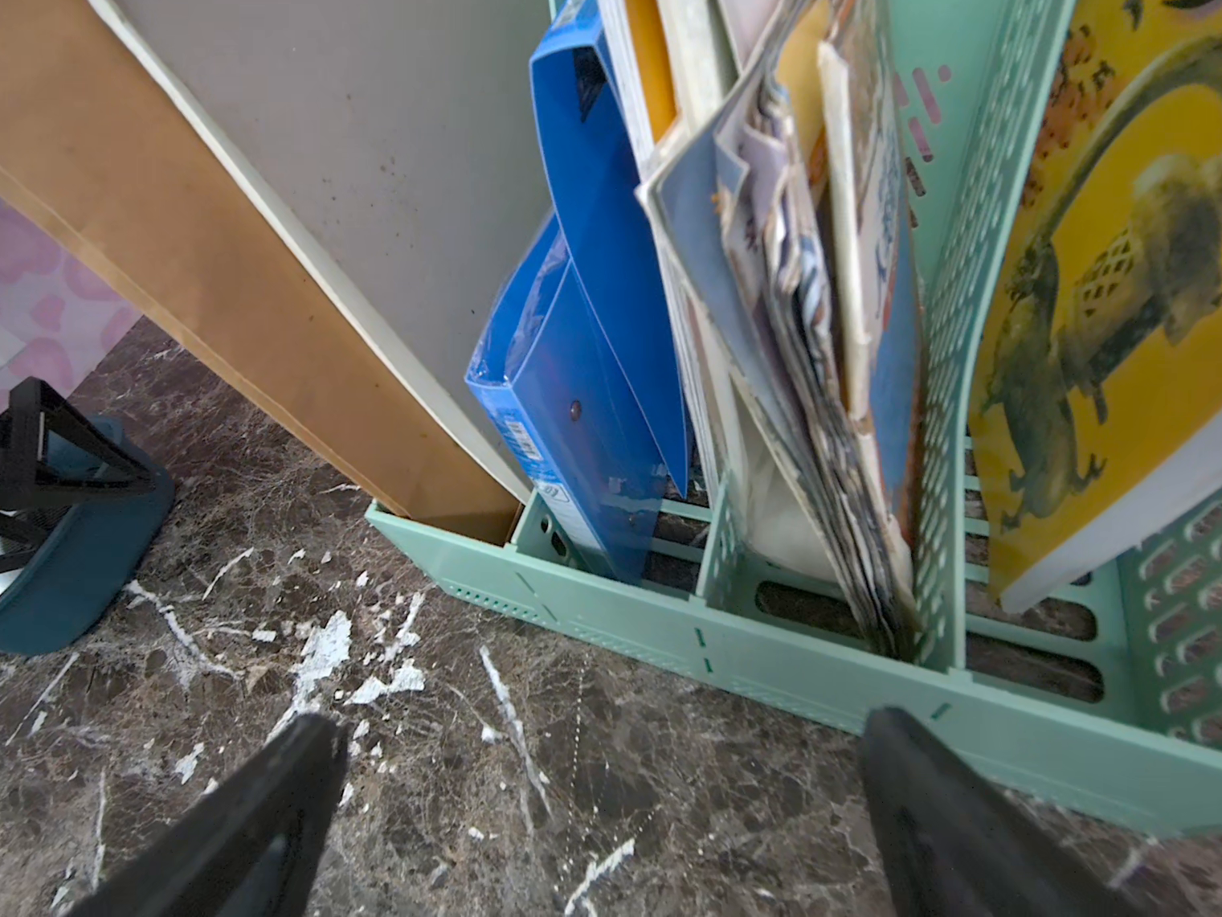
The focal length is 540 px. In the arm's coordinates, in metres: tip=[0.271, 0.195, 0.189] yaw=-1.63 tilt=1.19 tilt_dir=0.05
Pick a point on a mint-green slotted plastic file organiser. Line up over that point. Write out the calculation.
Mint-green slotted plastic file organiser: at (1175, 718)
Going straight down, the gripper lands at: (709, 856)
Offset right in the picture ~ 0.171 m
Offset up in the picture ~ 0.032 m
Picture right, in the arm's axes = (cos(yaw), sin(yaw)) = (cos(-1.63), sin(-1.63)) = (-0.059, -0.998)
Picture up, in the arm's axes = (-sin(yaw), cos(yaw)) = (0.998, -0.059)
Move = offset right * picture right + offset up * picture up = 0.171 * (-0.059, -0.998) + 0.032 * (0.998, -0.059) = (0.022, -0.173) m
Target = tip + move = (0.271, 0.195) + (0.022, -0.173) = (0.293, 0.022) m
Length of the move = sqrt(0.022**2 + (-0.173)**2) = 0.174 m
Lined up before the move (within 0.02 m)? 0.174 >= 0.02, so no
